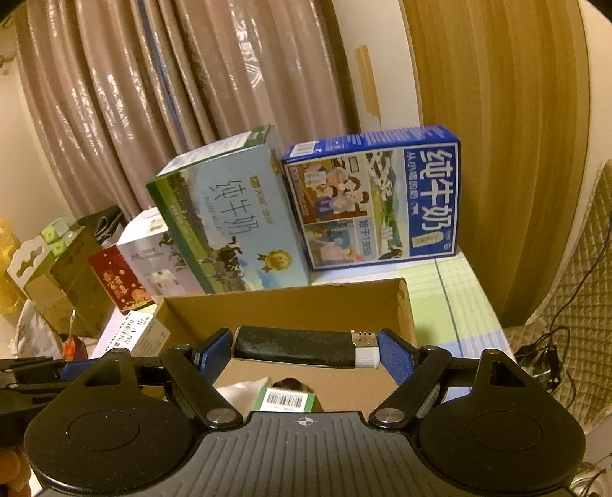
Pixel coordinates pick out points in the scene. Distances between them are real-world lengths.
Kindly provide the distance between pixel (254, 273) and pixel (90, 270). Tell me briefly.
Going straight from pixel (254, 273) to pixel (90, 270) covers 41.5 inches.

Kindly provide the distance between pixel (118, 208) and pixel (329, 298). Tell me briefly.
Going straight from pixel (118, 208) to pixel (329, 298) covers 59.3 inches.

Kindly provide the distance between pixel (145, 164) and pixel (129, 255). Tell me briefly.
Going straight from pixel (145, 164) to pixel (129, 255) covers 42.2 inches.

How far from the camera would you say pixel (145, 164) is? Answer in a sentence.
From the viewpoint of this photo, pixel (145, 164) is 49.7 inches away.

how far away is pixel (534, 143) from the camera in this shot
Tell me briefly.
Along the camera's viewing axis, pixel (534, 143) is 16.8 inches out.

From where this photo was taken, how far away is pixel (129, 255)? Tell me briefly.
Measured from the camera, pixel (129, 255) is 18.4 inches away.

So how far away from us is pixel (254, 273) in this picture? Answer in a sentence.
In this image, the depth of pixel (254, 273) is roughly 19.8 inches.

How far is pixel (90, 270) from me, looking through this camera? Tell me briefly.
Along the camera's viewing axis, pixel (90, 270) is 41.0 inches out.

